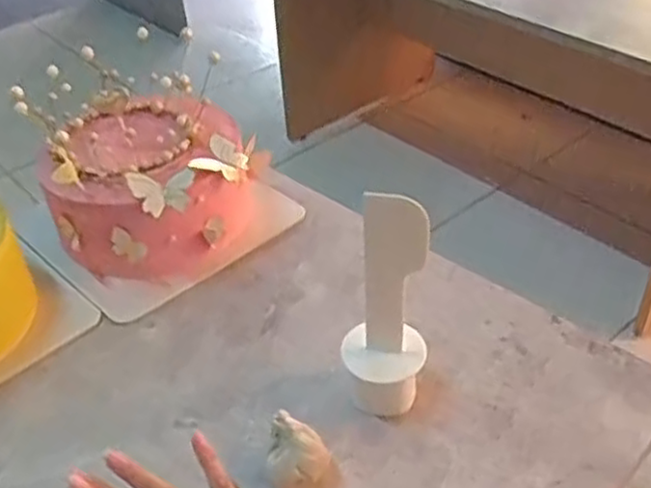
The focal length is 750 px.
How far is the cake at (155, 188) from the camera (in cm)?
64.3
